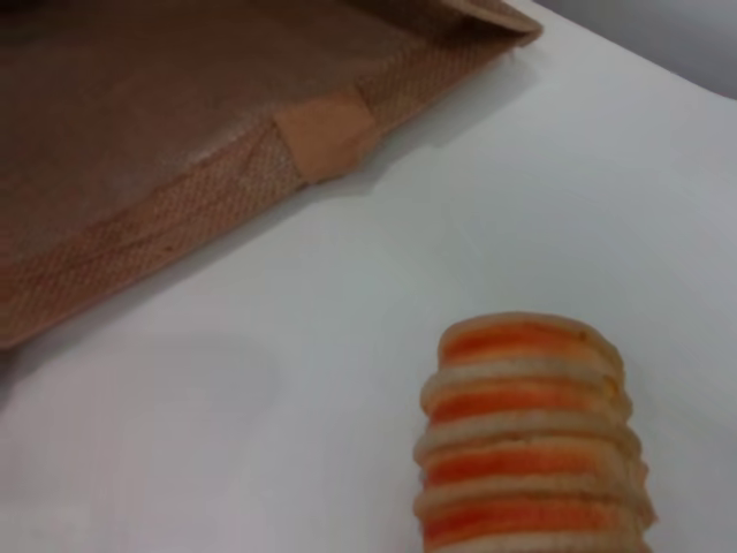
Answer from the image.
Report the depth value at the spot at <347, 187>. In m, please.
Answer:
0.284 m
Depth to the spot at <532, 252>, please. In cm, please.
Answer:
26.8 cm
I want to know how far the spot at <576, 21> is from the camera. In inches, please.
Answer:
14.5 in
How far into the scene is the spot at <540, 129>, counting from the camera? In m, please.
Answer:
0.305 m
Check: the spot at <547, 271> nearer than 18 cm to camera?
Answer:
No
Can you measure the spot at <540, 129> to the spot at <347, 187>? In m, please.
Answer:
0.090 m
